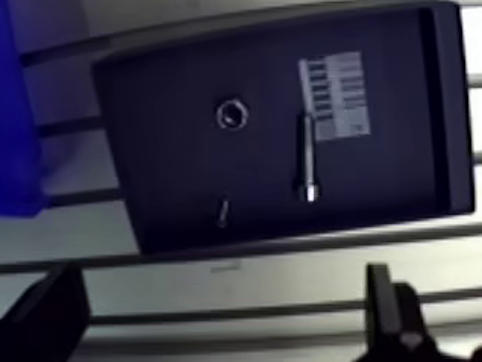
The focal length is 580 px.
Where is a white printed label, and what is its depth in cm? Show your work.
Pixel: (329, 73)
Endpoints: (329, 54), (341, 137)
Size in the image = √((341 − 329)² + (137 − 54)²) = 84 px
Real size ≈ 5.0 cm
Distance from the camera = focal length × real size / size in the image = 580 × 5.0 / 84 = 34.5 cm
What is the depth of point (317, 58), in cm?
32.7
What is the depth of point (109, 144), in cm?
32.3
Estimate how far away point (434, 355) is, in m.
0.12
